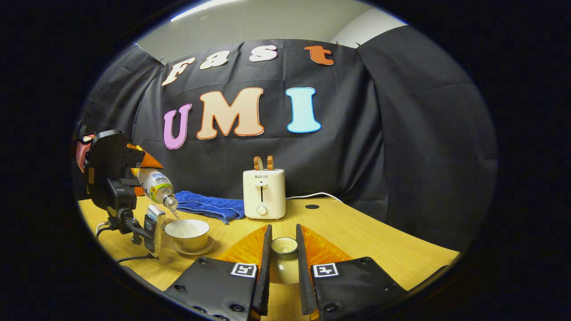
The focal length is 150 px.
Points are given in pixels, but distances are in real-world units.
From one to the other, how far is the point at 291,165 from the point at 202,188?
524 millimetres

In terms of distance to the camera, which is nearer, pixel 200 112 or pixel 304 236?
pixel 304 236

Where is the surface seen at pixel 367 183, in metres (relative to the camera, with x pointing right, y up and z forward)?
(0.415, -0.116, 0.628)

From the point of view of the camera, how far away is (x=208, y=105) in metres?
0.685

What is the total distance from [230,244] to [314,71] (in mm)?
1056

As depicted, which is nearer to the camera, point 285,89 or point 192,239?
point 192,239

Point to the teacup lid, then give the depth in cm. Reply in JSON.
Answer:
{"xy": [284, 261], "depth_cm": 9.5}

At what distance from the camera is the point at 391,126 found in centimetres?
52.9

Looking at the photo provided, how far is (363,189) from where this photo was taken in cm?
63.9

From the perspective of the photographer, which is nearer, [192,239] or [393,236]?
[192,239]

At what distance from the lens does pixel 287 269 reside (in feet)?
0.280

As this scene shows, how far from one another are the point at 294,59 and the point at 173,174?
1.181 m

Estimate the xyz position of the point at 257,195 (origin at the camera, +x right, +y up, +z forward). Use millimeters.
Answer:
(-85, -108, 415)

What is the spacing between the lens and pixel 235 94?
2.307 ft

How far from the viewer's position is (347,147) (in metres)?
0.653

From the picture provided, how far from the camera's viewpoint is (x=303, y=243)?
102 mm

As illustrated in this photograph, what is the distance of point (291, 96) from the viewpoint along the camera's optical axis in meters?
0.715

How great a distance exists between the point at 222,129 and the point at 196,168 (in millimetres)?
293
